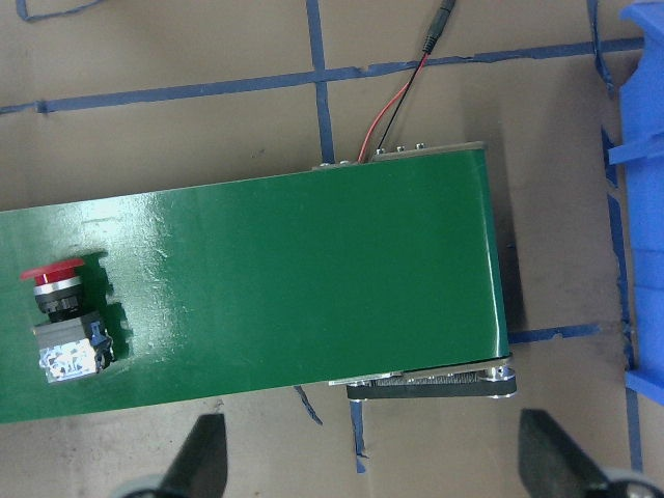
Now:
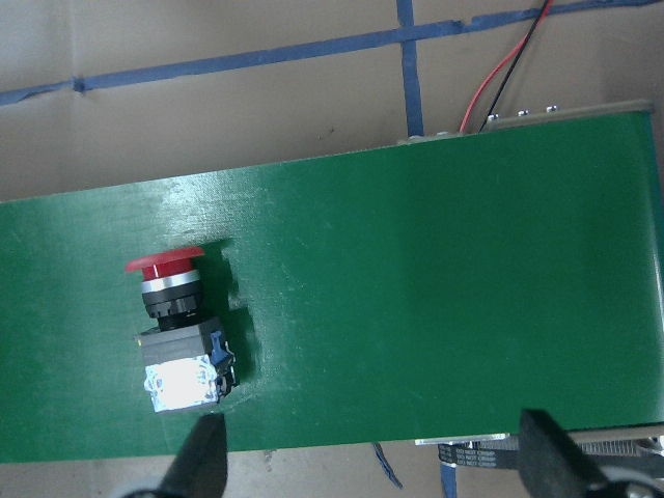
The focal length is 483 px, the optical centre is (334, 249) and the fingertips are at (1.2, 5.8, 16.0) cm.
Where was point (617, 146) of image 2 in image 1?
[462, 175]
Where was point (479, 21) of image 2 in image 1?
[374, 68]
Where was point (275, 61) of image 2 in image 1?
[214, 93]
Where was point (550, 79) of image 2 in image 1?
[426, 115]
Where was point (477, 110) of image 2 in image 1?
[373, 138]
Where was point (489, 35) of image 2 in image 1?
[381, 80]
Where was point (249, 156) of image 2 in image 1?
[191, 172]
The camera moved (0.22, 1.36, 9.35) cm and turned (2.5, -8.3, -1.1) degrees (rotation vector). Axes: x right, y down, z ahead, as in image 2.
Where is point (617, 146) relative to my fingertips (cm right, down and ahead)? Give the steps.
Same point in image 1: (462, 175)
Lens distortion: small
Corrected for the turn = (462, 175) rotated by (-2.5, 8.3, 1.1) degrees = (541, 197)
Parallax in x = 541 - 617 = -76 px
Pixels from centre = 541 - 334 = 207 px
Depth = (focal length * move right - pixels from centre * move ahead) / parallax = (483 * 0.22 - 207 * 9.35) / (-76) = (106.26 - 1935.45) / (-76) = -1829.19 / (-76) = 24.1 cm
Right of the camera = (x - centre x) * depth / focal length = (617 - 334) * 24.1 / 483 = 14.1 cm
Down from the camera = (y - centre y) * depth / focal length = (146 - 249) * 24.1 / 483 = -5.1 cm
Offset = (right, down, depth) - fingertips = (14.1, -5.1, 24.1) - (1.2, 5.8, 16.0) = (12.9, -10.9, 8.1) cm
Is that point where the fingertips would close? no
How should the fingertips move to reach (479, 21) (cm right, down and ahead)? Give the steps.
Same point in image 1: (374, 68)
Lens distortion: small
Corrected for the turn = (374, 68) rotated by (-2.5, 8.3, 1.1) degrees = (448, 89)
Parallax in y = 89 - 21 = 68 px
Pixels from centre = 89 - 249 = -160 px
Depth = (focal length * move down - pixels from centre * move ahead) / parallax = (483 * 1.36 - (-160) * 9.35) / 68 = (656.88 - (-1496)) / 68 = 2152.88 / 68 = 31.7 cm
Right of the camera = (x - centre x) * depth / focal length = (479 - 334) * 31.7 / 483 = 9.5 cm
Down from the camera = (y - centre y) * depth / focal length = (21 - 249) * 31.7 / 483 = -15.0 cm
Offset = (right, down, depth) - fingertips = (9.5, -15.0, 31.7) - (1.2, 5.8, 16.0) = (8.3, -20.8, 15.7) cm
Is that point where the fingertips would close? no
